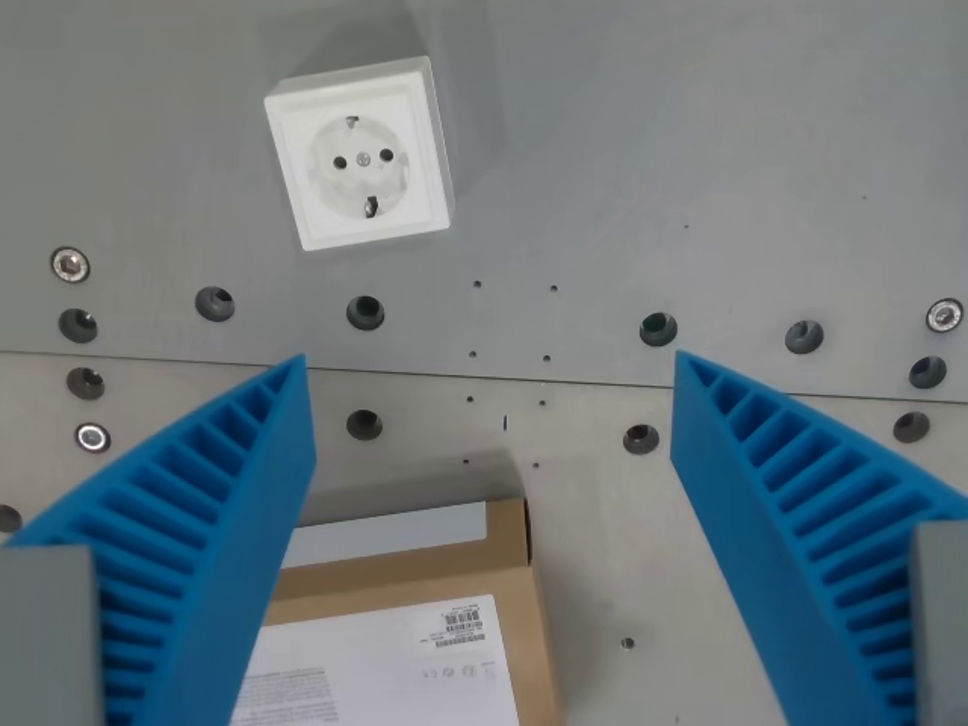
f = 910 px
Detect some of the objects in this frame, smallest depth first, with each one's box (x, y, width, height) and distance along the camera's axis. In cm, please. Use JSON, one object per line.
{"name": "white power socket", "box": [265, 57, 189, 194], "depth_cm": 36.7}
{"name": "cardboard box", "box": [233, 499, 330, 227], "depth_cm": 43.3}

